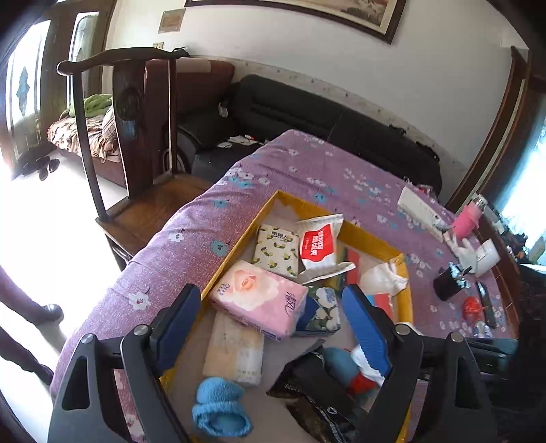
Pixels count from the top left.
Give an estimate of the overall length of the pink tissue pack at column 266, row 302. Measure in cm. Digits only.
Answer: 7.6
